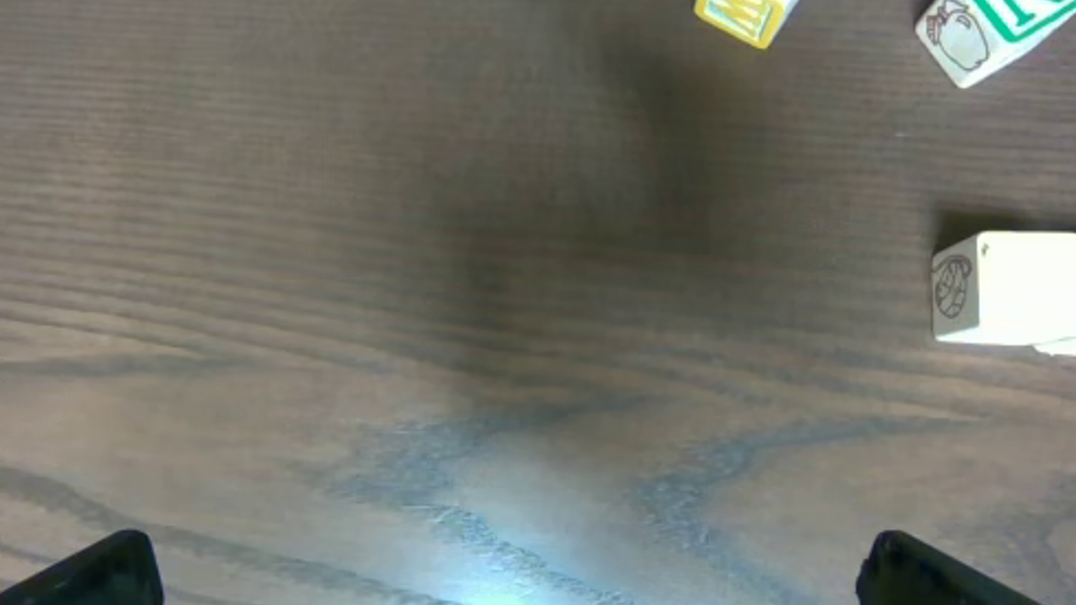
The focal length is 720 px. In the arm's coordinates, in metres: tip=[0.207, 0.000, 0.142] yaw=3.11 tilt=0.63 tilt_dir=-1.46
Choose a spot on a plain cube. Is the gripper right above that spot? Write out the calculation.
Plain cube: at (1008, 276)
Going straight down, the gripper lands at: (543, 495)
Gap right in the image ≈ 0.138 m
Gap up in the image ≈ 0.066 m
Image right, in the arm's axes = (cos(yaw), sin(yaw)) = (cos(3.11), sin(3.11)) = (-1.000, 0.032)
Image up, in the arm's axes = (-sin(yaw), cos(yaw)) = (-0.032, -1.000)
Move = gap right · image right + gap up · image up = 0.138 · (-1.000, 0.032) + 0.066 · (-0.032, -1.000) = (-0.140, -0.062) m
Goal = tip + move = (0.207, 0.000) + (-0.140, -0.062) = (0.067, -0.062) m
Length of the move = √((-0.140)² + (-0.062)²) = 0.153 m
Lined up (within 0.02 m)? 0.153 ≥ 0.02, so no
